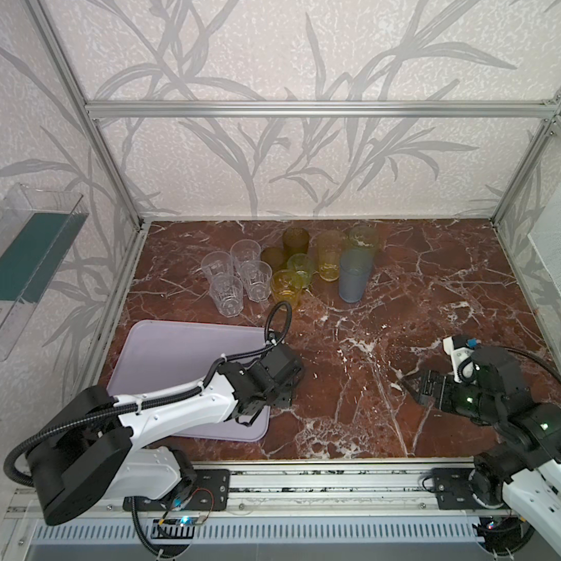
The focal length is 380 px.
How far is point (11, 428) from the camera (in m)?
0.749
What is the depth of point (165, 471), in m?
0.611
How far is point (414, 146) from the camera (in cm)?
108.6
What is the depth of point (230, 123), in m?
1.025
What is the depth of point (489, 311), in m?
1.028
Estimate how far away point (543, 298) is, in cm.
107.7
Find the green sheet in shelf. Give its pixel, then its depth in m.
(33, 264), 0.648 m
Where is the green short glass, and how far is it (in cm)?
(301, 266), 106.3 cm
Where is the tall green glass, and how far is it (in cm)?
(365, 234), 122.6 cm
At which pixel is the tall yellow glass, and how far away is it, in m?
(329, 252), 1.014 m
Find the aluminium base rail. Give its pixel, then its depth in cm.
(259, 490), 76.2 cm
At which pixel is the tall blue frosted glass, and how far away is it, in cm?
(355, 272), 100.0 cm
